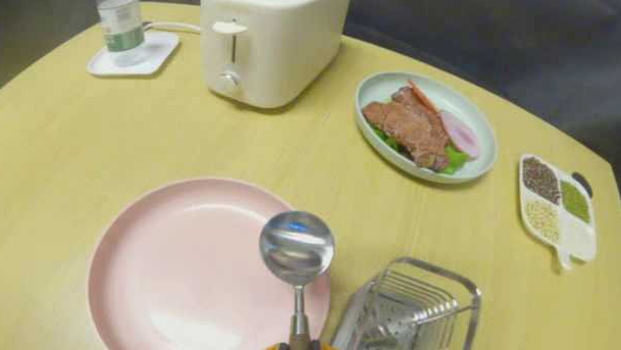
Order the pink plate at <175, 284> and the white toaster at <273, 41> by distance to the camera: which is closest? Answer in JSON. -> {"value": "pink plate"}
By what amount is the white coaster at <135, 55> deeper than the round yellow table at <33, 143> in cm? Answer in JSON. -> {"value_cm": 10.0}
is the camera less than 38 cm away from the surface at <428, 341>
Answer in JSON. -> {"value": true}
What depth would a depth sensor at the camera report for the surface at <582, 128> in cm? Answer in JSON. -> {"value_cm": 52.7}
